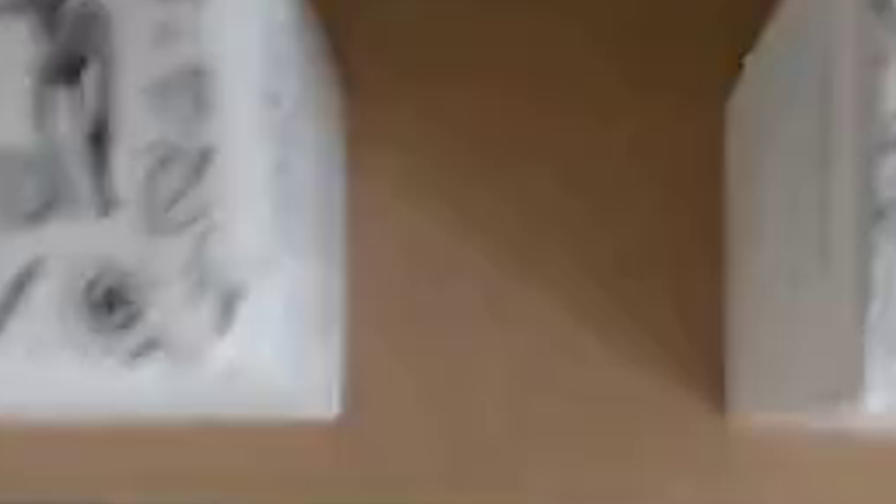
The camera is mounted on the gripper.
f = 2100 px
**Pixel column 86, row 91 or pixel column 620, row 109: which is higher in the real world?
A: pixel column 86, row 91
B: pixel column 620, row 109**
A: pixel column 86, row 91

